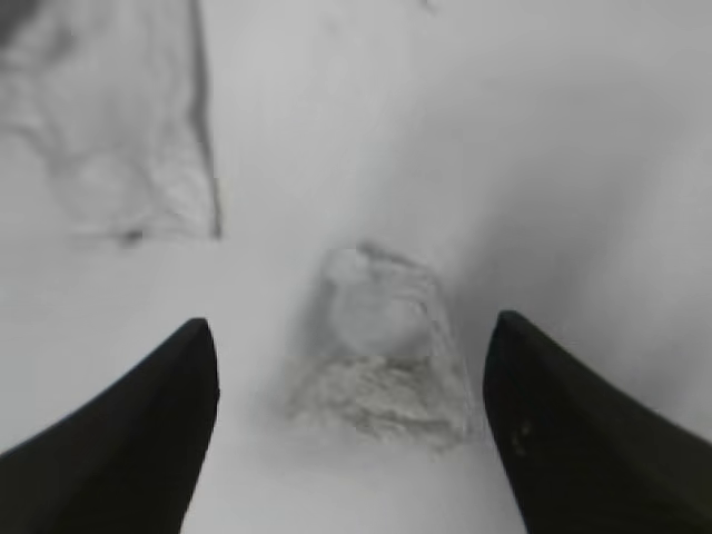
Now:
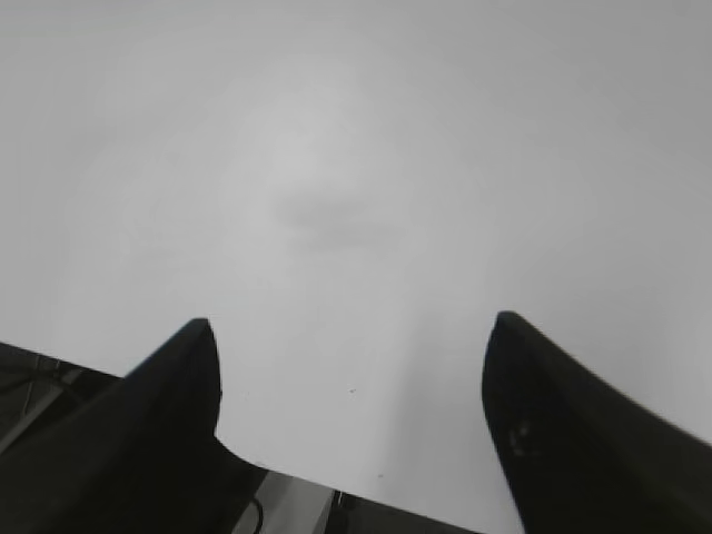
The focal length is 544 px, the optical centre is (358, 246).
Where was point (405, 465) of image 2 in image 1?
out of view
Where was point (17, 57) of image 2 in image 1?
out of view
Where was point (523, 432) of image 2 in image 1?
on the gripper
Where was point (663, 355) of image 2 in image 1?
out of view
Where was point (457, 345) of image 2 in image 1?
out of view
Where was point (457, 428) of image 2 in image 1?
out of view
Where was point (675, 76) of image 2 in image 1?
out of view
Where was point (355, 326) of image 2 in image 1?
out of view
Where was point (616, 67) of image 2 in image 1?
out of view
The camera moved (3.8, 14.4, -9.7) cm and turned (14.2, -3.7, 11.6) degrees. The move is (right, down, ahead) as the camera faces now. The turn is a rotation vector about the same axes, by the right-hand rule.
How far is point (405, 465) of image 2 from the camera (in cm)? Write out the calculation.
Match in image 1: out of view, so can't triangulate
Depth by eye ~ 28.4 cm
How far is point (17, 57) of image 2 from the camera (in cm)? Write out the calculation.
Match in image 1: out of view, so can't triangulate
Depth by eye ~ 30.7 cm
